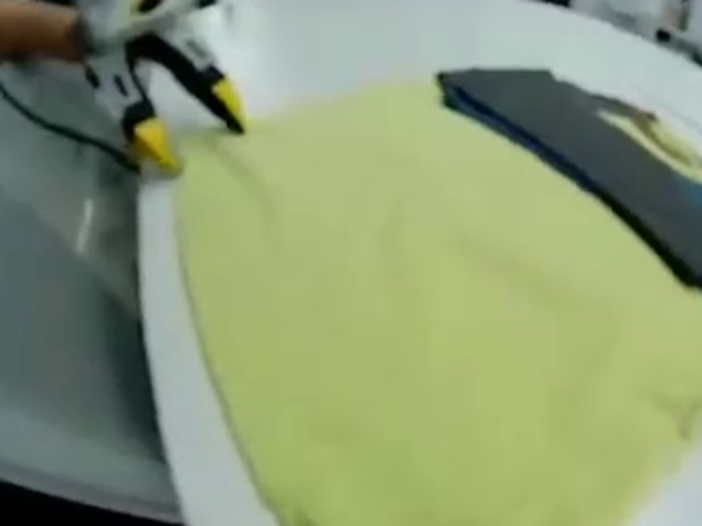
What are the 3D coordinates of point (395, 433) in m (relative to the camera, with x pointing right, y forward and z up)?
(0.014, 0.131, -0.057)

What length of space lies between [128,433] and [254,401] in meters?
0.054

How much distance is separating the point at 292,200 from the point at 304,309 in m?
0.084

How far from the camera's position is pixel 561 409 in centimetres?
13.0

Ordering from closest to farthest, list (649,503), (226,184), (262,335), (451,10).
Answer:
(649,503), (262,335), (226,184), (451,10)

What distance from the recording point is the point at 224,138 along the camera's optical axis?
317mm

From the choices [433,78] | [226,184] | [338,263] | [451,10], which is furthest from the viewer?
[451,10]

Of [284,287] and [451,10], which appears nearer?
[284,287]

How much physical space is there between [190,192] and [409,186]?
140mm

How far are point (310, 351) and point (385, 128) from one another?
19.9 cm

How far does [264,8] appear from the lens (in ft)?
3.178

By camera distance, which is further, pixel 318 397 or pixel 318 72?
pixel 318 72

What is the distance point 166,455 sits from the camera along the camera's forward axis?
0.133 m

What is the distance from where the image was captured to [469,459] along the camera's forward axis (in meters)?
0.121

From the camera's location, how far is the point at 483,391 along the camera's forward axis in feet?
0.456

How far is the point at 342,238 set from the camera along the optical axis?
208 millimetres

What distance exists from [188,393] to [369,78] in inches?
13.66

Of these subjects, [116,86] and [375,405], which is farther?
[116,86]

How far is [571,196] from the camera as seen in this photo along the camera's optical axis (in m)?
0.229

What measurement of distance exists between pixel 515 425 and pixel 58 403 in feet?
0.535

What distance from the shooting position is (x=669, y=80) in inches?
20.18

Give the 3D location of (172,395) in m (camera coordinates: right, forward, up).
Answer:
(-0.072, 0.151, -0.049)

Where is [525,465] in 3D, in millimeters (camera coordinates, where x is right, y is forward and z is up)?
(57, 116, -65)
